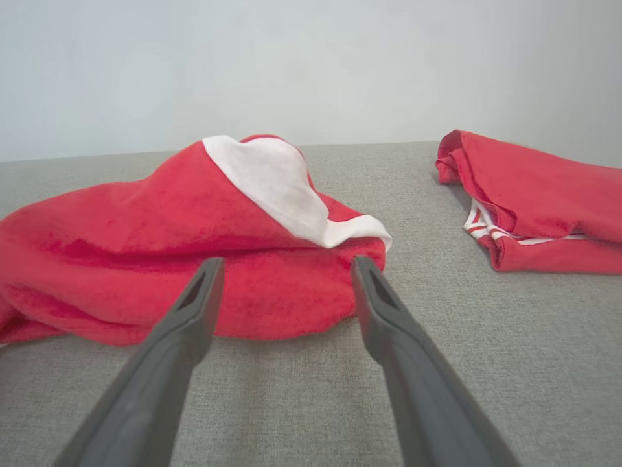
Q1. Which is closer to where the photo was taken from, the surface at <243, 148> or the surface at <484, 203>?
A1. surface at <243, 148>

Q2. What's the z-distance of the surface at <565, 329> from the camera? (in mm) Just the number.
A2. 184

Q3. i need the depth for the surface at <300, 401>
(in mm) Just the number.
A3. 154

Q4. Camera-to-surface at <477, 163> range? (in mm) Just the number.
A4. 295

